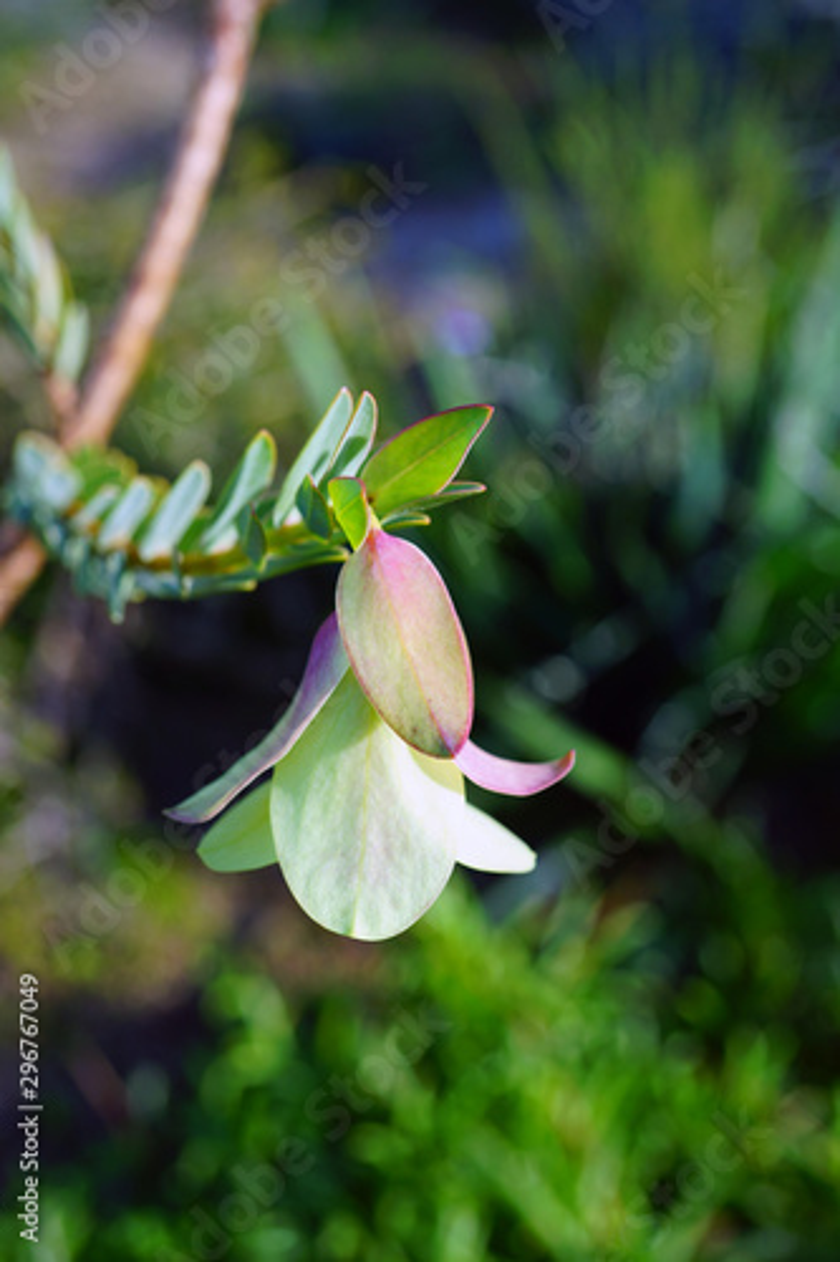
If you measured the drooping flower head with a tape, what would you get along its longest side in centimetres? A rough figure will do. Reply in plain English.
The estimate for the length of the drooping flower head is 4 cm.

If you measured the pink petal at <407, 644> with a tape, what would you get along its longest side in centimetres? A rough figure will do. Reply in plain English.
The estimate for the length of the pink petal at <407, 644> is 2 cm.

What width must the gripper clear to close on the pink petal at <407, 644> in centimetres? A rough figure will do. Reply in plain English.
The pink petal at <407, 644> is approximately 1 cm in width.

